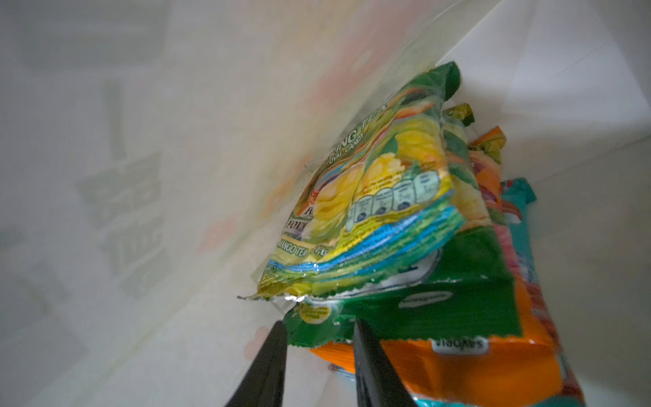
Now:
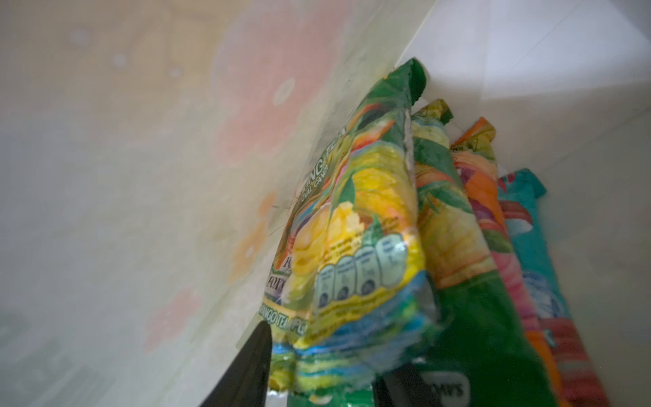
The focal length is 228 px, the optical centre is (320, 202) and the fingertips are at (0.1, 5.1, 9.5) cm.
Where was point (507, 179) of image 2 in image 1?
[506, 184]
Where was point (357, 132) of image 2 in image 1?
[400, 107]
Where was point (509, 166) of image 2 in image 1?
[510, 174]
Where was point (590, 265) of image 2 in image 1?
[562, 259]
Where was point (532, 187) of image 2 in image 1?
[525, 193]
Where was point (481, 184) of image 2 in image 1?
[489, 176]
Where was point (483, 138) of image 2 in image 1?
[495, 144]
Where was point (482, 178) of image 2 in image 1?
[490, 173]
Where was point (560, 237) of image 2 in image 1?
[542, 234]
